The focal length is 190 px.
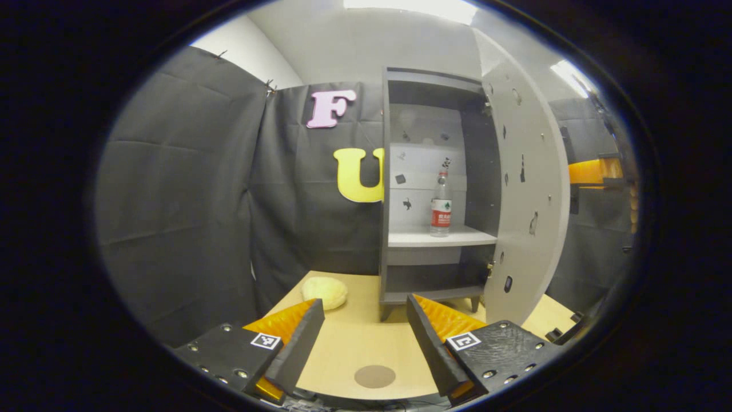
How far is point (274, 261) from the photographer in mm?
341

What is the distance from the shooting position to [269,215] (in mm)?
331

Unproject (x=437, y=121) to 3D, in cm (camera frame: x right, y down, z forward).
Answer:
(10.6, -14.8, 22.6)

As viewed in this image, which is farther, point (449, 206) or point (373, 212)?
point (373, 212)

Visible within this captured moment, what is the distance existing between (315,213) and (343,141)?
15.7 cm

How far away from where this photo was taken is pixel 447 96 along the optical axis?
0.176m

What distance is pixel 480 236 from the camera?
0.170 meters

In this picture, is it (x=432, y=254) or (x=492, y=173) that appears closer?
(x=492, y=173)

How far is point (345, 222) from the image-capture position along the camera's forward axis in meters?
0.321

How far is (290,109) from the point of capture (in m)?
0.314

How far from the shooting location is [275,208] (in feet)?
1.077

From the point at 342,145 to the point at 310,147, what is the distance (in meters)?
0.062

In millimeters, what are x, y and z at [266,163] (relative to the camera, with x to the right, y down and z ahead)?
(-202, -107, 324)

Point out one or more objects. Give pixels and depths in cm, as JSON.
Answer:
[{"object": "plastic bottle", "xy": [441, 206], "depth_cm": 16.7}]

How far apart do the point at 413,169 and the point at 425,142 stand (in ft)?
0.162

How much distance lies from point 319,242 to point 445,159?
0.267m

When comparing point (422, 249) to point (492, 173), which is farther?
point (422, 249)

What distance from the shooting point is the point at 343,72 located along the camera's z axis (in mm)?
655
